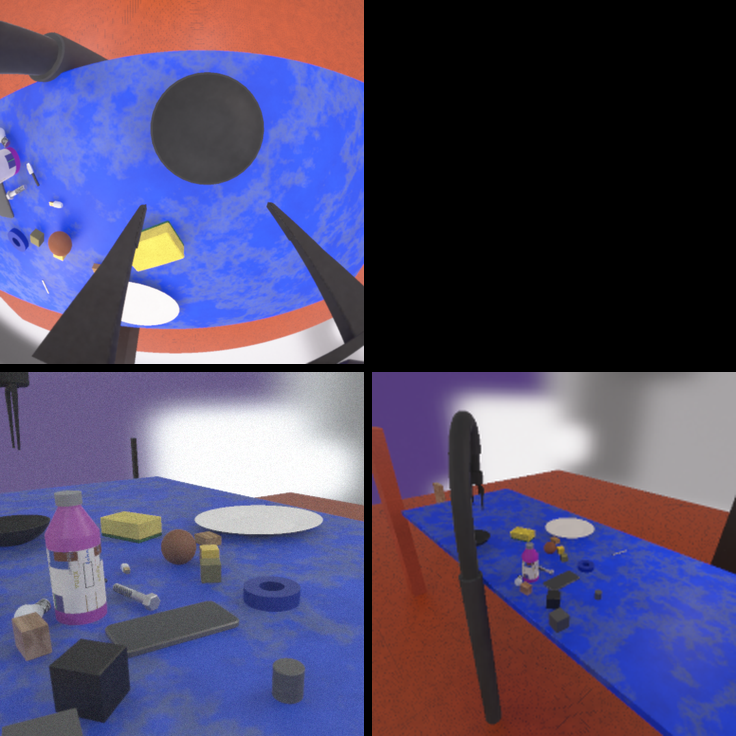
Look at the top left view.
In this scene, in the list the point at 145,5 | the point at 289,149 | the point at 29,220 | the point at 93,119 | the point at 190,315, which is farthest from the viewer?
the point at 145,5

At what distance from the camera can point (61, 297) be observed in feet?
1.587

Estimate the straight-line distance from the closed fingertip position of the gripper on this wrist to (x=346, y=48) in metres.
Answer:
1.948

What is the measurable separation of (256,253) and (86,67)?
1.627 feet

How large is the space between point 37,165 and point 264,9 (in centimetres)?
155.6

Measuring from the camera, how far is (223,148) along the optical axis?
11.33 inches

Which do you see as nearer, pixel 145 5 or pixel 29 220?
pixel 29 220

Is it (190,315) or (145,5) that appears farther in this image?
(145,5)

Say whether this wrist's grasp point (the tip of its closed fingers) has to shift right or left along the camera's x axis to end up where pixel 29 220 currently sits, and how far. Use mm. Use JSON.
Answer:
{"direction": "left", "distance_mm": 394}

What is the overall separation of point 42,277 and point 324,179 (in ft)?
2.689

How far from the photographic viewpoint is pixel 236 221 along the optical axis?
348 mm

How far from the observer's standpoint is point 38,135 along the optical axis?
10.83 inches

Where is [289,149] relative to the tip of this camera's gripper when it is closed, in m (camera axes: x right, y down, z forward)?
(0.170, -0.073, 0.166)

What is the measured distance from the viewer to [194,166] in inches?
11.31

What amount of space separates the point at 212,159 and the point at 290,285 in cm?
47.7

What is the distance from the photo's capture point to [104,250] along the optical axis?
14.83 inches

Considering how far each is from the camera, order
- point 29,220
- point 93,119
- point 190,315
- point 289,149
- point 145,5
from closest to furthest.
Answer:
point 93,119
point 289,149
point 29,220
point 190,315
point 145,5

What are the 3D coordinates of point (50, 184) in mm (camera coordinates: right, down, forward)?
(-264, 6, 314)

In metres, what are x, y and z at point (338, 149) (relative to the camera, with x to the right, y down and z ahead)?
(0.319, -0.066, 0.289)

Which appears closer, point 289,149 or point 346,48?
point 289,149

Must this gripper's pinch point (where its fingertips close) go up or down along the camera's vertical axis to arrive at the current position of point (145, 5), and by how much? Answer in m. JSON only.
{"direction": "up", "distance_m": 1.192}

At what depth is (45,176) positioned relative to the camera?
12.12 inches

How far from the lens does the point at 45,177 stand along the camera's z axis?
0.308 meters

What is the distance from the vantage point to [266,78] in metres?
0.246

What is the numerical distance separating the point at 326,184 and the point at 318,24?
1.548 m

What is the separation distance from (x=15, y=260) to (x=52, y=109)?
1.768ft

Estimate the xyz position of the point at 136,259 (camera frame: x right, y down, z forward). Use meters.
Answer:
(-0.086, 0.147, 0.333)
